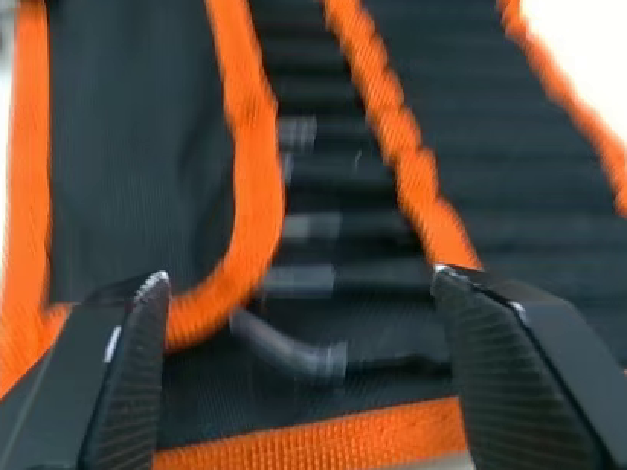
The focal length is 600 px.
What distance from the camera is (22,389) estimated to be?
5.8 centimetres

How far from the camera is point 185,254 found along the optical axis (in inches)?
4.23

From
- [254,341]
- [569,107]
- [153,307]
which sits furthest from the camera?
[569,107]

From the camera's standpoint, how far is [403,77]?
0.156 metres

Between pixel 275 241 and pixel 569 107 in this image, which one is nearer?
pixel 275 241

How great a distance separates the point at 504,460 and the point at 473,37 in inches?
5.84

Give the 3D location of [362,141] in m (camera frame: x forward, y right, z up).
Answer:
(0.132, 0.010, 0.020)

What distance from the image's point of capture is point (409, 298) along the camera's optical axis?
0.365 feet

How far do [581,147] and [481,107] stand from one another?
29 millimetres

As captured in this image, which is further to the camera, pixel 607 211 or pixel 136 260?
pixel 607 211

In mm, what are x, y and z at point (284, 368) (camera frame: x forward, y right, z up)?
(100, -5, -22)

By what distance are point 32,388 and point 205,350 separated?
0.043m

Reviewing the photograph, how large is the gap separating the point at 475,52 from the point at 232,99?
0.302ft

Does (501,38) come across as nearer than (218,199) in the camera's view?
No

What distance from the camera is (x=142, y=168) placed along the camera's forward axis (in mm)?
118

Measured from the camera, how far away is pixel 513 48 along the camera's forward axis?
0.634 feet

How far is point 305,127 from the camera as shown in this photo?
129 millimetres

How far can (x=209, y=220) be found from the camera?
11.2 cm

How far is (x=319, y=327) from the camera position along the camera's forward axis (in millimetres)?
106

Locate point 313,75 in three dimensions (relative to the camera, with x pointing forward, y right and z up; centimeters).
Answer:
(14.2, 0.0, 3.7)

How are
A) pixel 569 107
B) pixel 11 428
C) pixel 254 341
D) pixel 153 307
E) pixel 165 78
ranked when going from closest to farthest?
pixel 11 428 < pixel 153 307 < pixel 254 341 < pixel 165 78 < pixel 569 107

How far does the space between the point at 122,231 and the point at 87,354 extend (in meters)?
0.052

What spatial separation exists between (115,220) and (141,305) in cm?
4.4
